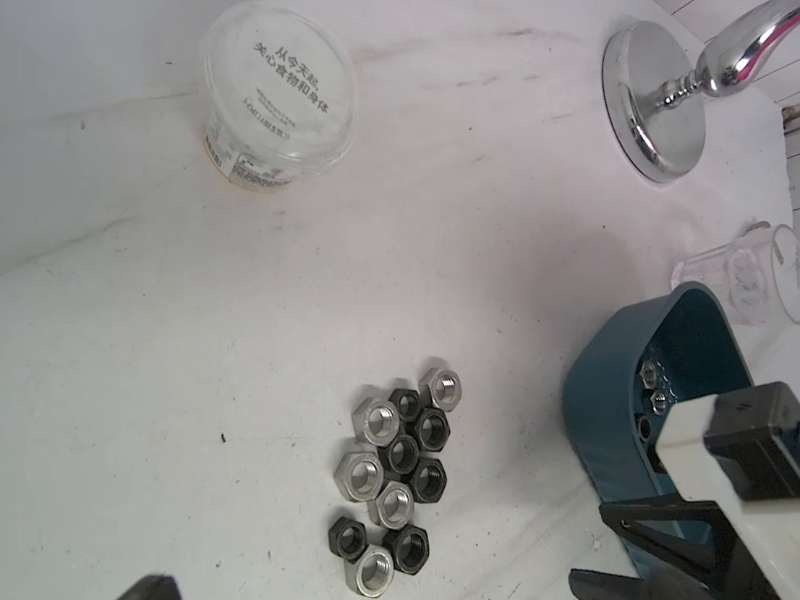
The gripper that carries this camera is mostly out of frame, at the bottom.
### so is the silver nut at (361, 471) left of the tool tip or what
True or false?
True.

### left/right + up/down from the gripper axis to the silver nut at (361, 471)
Left: 20 millimeters; down: 108 millimeters.

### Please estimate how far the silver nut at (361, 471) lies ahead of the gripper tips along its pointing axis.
144 millimeters.

